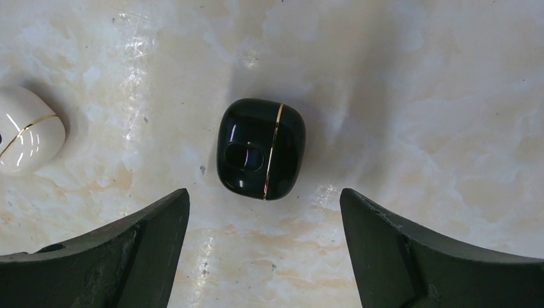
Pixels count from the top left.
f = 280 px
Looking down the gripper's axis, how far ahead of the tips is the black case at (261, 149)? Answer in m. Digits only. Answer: 0.008
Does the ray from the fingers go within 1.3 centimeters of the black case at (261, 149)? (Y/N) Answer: N
